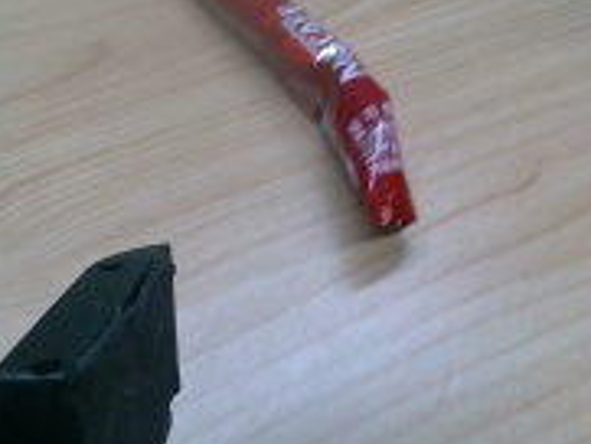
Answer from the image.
[request] Would the curved red sachet at (305, 66) be more than 400 millimeters from the camera in this shot? True or false?
[reply] false
[request] Is the gap between the camera and the surface at (445, 109) smaller than 100 millimeters? True or false?
[reply] false
[request] Tell me the distance between the surface at (393, 364) and the curved red sachet at (305, 66). In millimeters, please.
[reply] 83 millimeters
[request] Could you estimate how far the surface at (458, 432) is from the camera? In millimeters, please.
[reply] 150 millimeters
[request] From the camera, how far is the surface at (442, 409)? In millimeters, please.
[reply] 153 millimeters
